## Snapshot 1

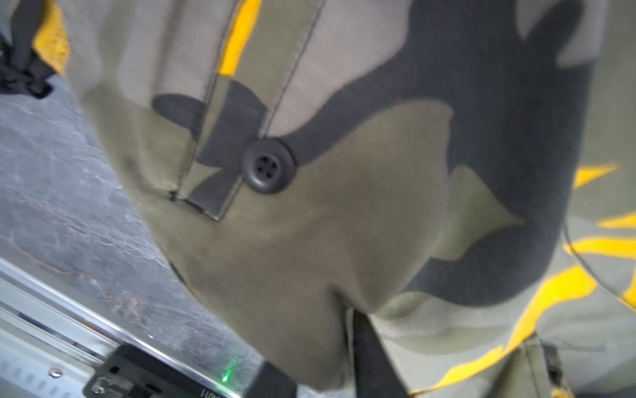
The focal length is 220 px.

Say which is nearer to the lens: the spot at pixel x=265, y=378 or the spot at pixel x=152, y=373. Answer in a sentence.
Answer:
The spot at pixel x=265, y=378 is nearer the lens.
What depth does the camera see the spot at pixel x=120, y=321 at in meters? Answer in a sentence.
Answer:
I'd estimate 0.180 metres.
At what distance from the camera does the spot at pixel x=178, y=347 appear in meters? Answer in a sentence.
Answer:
It's roughly 0.202 metres from the lens.
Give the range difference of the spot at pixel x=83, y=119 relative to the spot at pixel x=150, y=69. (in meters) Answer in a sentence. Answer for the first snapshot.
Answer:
My estimate is 0.049 metres.
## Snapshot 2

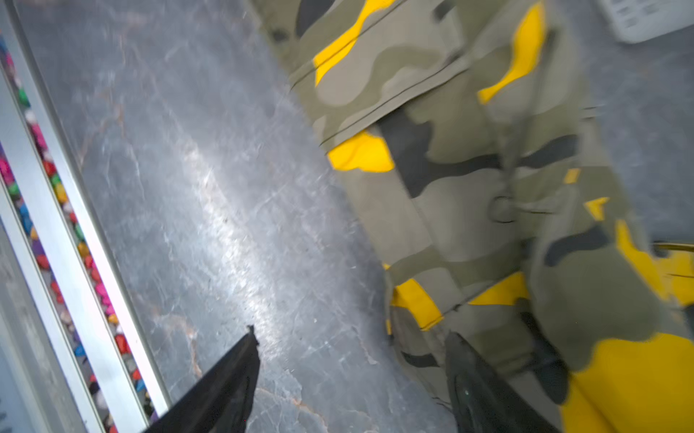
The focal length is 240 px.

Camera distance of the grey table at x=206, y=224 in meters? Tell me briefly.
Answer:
0.195 metres.
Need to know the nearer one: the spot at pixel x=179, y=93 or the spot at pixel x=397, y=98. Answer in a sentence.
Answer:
The closer one is the spot at pixel x=397, y=98.
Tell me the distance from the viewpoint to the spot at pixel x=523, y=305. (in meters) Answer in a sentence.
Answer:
Its depth is about 0.171 metres.
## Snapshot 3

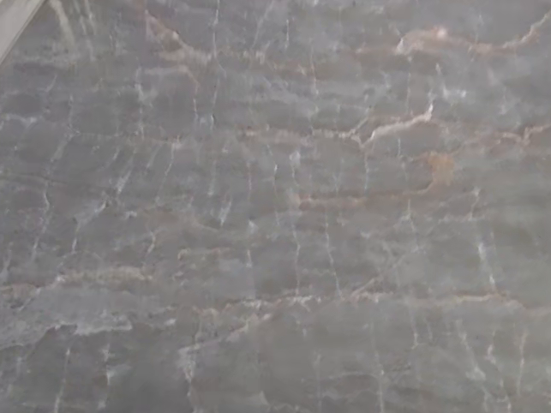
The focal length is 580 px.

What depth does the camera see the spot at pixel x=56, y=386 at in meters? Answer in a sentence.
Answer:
The camera is 0.205 metres from the spot at pixel x=56, y=386.
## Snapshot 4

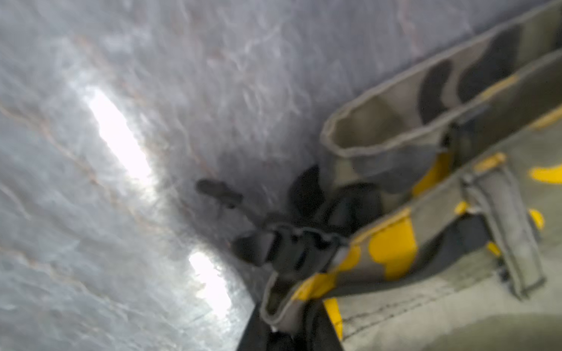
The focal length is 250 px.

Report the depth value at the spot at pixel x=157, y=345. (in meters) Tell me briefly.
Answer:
Estimated at 0.098 metres.
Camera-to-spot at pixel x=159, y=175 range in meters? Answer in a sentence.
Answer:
I'd estimate 0.071 metres.
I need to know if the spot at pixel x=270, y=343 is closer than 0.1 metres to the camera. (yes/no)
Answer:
Yes
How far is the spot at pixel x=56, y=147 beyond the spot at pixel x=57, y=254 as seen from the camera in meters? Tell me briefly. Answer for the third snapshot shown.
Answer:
0.037 metres farther.
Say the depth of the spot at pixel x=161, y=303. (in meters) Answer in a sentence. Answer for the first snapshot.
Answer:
I'd say 0.173 metres.
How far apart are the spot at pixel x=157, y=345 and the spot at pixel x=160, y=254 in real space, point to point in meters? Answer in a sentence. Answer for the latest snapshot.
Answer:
That's roughly 0.042 metres.
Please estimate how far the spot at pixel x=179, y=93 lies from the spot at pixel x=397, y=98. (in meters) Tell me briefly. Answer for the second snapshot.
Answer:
Estimated: 0.176 metres.
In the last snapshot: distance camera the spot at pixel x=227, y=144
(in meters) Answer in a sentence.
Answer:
The depth is 0.071 metres.
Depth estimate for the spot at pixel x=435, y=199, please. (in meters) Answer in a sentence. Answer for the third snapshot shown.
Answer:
The spot at pixel x=435, y=199 sits about 0.255 metres away.
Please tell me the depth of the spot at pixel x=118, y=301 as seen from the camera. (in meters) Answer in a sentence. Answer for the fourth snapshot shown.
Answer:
It's about 0.086 metres away.
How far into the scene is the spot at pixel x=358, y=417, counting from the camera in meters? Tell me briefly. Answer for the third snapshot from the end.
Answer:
0.196 metres, roughly.
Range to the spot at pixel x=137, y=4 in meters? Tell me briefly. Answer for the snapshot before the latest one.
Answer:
0.348 metres or so.
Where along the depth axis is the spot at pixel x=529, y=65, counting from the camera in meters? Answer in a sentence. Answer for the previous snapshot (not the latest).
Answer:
I'd estimate 0.312 metres.
